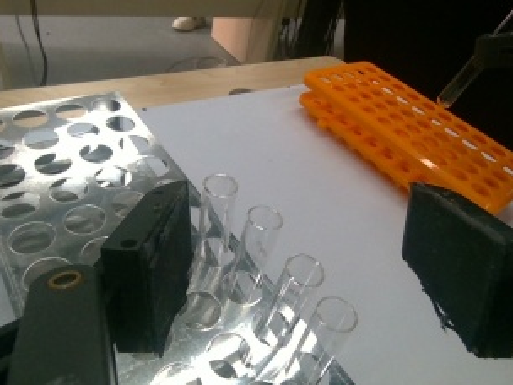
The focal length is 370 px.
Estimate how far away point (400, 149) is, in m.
0.350
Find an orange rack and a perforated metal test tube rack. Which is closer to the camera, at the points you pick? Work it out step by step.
Orange rack: pixel (421, 146), depth ≈ 35.9 cm
Perforated metal test tube rack: pixel (66, 159), depth ≈ 20.6 cm
Comparison: 20.6 < 35.9
Closer: perforated metal test tube rack
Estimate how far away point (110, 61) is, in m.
1.830
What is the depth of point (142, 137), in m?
0.235
